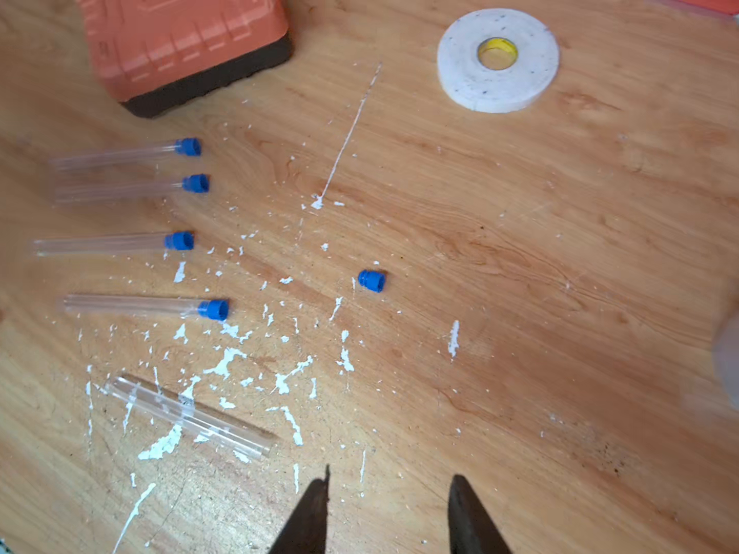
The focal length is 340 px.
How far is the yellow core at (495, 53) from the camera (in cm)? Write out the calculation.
Physical size ≈ 4.2 cm
Edges: (477, 53), (517, 53)
Size in the image = 517 - 477 = 40 px
Distance = focal length · physical size / size in the image = 340 · 4.2 / 40 = 35.7 cm
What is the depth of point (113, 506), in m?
0.26
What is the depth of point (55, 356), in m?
0.30
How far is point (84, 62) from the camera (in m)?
0.41
